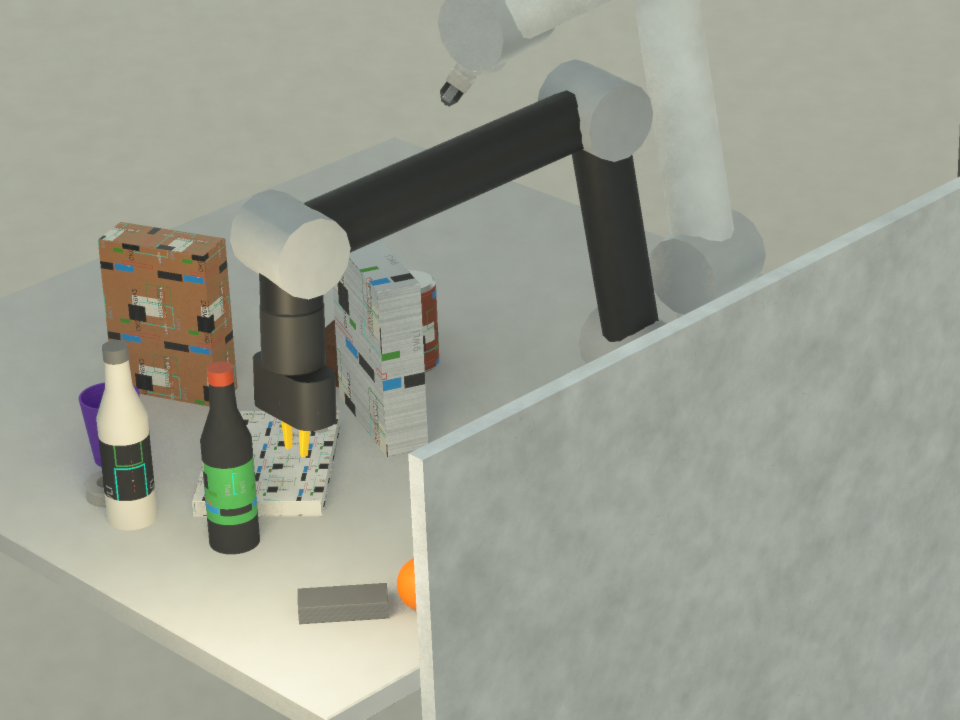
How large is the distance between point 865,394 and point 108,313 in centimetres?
101.4

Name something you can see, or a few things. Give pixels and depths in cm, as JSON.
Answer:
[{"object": "box", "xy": [382, 348], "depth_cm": 355.6}]

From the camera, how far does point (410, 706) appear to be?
479.4 centimetres

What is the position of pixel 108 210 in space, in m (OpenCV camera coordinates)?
(-0.836, -0.336, 6.602)

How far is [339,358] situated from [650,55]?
557 mm

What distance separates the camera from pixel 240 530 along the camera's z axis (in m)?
3.42

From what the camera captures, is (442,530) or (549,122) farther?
(549,122)

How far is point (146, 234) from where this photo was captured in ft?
12.21

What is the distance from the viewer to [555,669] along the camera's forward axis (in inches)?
121.01

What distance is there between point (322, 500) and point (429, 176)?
460 mm

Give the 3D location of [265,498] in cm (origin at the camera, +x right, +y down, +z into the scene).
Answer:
(-25.6, 16.5, 350.1)

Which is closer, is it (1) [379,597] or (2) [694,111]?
(1) [379,597]

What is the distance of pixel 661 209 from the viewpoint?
650.1 cm

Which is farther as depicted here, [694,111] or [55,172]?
[55,172]

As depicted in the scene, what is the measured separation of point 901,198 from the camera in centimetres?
650.8

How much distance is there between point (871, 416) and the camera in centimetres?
335.4

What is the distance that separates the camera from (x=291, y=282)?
10.485 ft

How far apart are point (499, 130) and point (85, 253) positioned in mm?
3195
